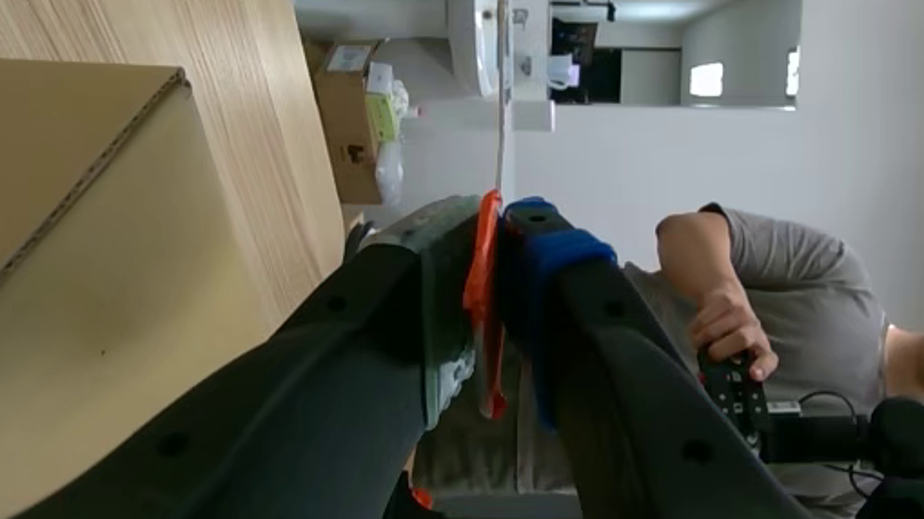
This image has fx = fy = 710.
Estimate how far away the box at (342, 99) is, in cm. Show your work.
Actual size ~ 47.5 cm
Edges: (342, 44), (344, 202)
Size in the image = sqrt((344 - 342)**2 + (202 - 44)**2) = 158 px
Distance from the camera = focal length * actual size / size in the image = 710 * 47.5 / 158 = 213.4 cm
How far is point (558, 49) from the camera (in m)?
2.600
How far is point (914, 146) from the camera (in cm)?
241.2
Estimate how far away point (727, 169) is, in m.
2.463
